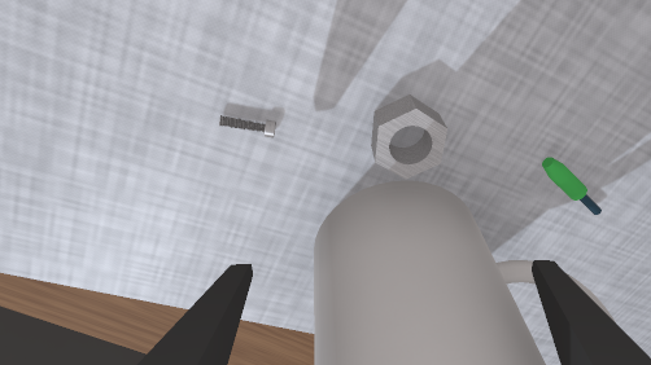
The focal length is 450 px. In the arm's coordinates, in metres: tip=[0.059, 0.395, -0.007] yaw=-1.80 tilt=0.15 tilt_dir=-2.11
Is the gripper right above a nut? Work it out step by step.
Nut: at (415, 153)
Where the gripper would land: (375, 186)
Error right in the picture: about 0.015 m
Error up in the picture: about 0.019 m
Picture right, in the arm's axes = (cos(yaw), sin(yaw)) = (cos(-1.80), sin(-1.80)) = (-0.227, -0.974)
Picture up, in the arm's axes = (-sin(yaw), cos(yaw)) = (0.974, -0.227)
Move = error right * picture right + error up * picture up = 0.015 * (-0.227, -0.974) + 0.019 * (0.974, -0.227) = (0.015, -0.019) m
Goal = tip + move = (0.059, 0.395) + (0.015, -0.019) = (0.074, 0.376) m
Distance to move = sqrt(0.015^2 + (-0.019)^2) = 0.024 m
Lined up (within 0.02 m)? 0.024 >= 0.02, so no
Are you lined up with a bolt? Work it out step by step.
Bolt: at (249, 126)
Where the gripper would land: (375, 186)
Error right in the picture: about -0.046 m
Error up in the picture: about 0.034 m
Picture right, in the arm's axes = (cos(yaw), sin(yaw)) = (cos(-1.80), sin(-1.80)) = (-0.227, -0.974)
Picture up, in the arm's axes = (-sin(yaw), cos(yaw)) = (0.974, -0.227)
Move = error right * picture right + error up * picture up = -0.046 * (-0.227, -0.974) + 0.034 * (0.974, -0.227) = (0.044, 0.037) m
Goal = tip + move = (0.059, 0.395) + (0.044, 0.037) = (0.103, 0.432) m
Distance to move = sqrt(0.044^2 + 0.037^2) = 0.057 m
Lined up (within 0.02 m)? 0.057 >= 0.02, so no
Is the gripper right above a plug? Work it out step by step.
Plug: at (569, 183)
Where the gripper would land: (375, 186)
Error right in the picture: about 0.083 m
Error up in the picture: about -0.001 m
Picture right, in the arm's axes = (cos(yaw), sin(yaw)) = (cos(-1.80), sin(-1.80)) = (-0.227, -0.974)
Picture up, in the arm's axes = (-sin(yaw), cos(yaw)) = (0.974, -0.227)
Move = error right * picture right + error up * picture up = 0.083 * (-0.227, -0.974) + (-0.001) * (0.974, -0.227) = (-0.020, -0.081) m
Goal = tip + move = (0.059, 0.395) + (-0.020, -0.081) = (0.039, 0.314) m
Distance to move = sqrt((-0.020)^2 + (-0.081)^2) = 0.083 m
Lined up (within 0.02 m)? 0.083 >= 0.02, so no
